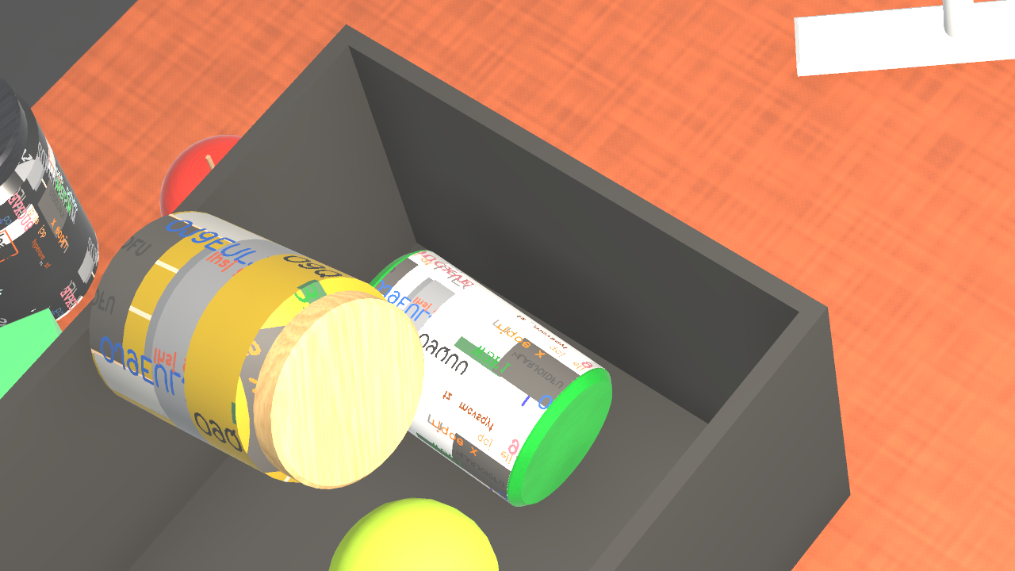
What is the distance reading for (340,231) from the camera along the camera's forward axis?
4.470 feet

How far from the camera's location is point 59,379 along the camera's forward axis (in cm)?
123.4

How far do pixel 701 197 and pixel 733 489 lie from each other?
0.254 metres

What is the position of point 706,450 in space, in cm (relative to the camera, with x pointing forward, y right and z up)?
(115.8, 7.9, -6.5)

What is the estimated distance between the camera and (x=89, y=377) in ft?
4.105

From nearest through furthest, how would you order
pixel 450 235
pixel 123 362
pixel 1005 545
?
pixel 123 362 < pixel 1005 545 < pixel 450 235

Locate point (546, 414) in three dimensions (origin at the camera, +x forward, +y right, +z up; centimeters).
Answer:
(128.5, 1.7, -5.6)

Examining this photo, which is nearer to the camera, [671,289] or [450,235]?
[671,289]

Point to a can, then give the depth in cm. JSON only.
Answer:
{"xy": [496, 382], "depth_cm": 129.4}

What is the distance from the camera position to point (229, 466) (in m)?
1.380

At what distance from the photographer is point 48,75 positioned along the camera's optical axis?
2468 mm

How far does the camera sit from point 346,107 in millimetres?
1312

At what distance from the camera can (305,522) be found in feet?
4.458

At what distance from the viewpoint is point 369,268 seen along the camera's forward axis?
1.403 meters

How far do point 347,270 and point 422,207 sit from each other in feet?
0.151

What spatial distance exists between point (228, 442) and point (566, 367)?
0.610 ft

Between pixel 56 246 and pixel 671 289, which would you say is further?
pixel 56 246

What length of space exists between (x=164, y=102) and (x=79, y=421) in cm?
28.1
